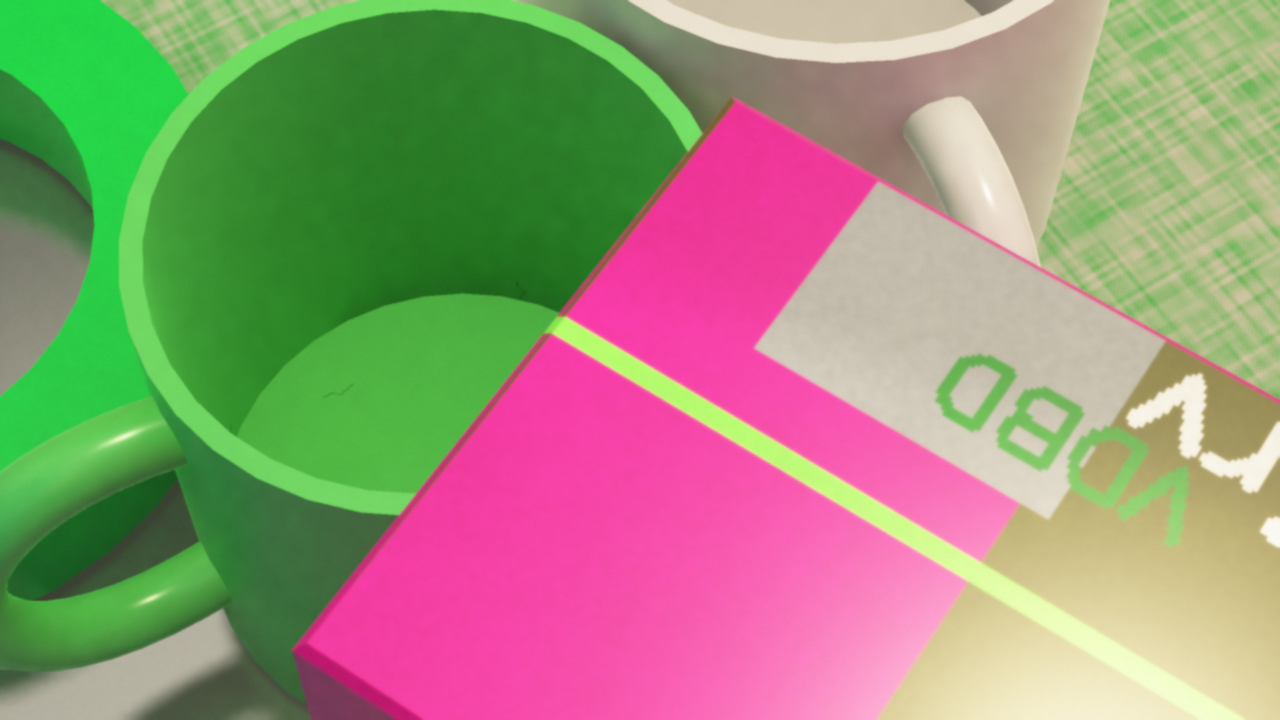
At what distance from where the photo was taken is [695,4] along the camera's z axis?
0.436 metres

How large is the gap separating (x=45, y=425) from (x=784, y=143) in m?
0.206

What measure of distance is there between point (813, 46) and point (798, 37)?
0.340ft

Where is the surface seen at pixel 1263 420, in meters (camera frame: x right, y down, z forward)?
(0.045, 0.004, 0.183)

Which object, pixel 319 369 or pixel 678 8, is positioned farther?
pixel 319 369

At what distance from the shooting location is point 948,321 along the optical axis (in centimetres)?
18.6

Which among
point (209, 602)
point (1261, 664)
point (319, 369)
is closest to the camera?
point (1261, 664)

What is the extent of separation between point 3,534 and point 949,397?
0.171 metres

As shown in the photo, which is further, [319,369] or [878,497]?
[319,369]

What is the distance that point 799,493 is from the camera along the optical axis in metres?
0.180

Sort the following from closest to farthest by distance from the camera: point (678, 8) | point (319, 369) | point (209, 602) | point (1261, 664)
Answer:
point (1261, 664), point (678, 8), point (209, 602), point (319, 369)

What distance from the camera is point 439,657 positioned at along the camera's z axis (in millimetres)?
173

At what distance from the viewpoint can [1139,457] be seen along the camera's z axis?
0.181m

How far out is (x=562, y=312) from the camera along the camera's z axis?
18.7cm

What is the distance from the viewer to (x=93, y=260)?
15.24 inches

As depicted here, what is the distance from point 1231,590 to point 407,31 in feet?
0.636

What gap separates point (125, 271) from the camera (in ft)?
1.056

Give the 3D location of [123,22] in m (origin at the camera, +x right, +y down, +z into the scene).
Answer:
(-0.083, -0.054, 0.409)

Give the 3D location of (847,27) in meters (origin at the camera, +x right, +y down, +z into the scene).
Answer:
(0.035, -0.057, 0.434)

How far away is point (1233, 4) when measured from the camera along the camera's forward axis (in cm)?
44.3

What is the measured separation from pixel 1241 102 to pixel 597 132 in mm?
134

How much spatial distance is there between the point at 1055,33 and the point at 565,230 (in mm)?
82
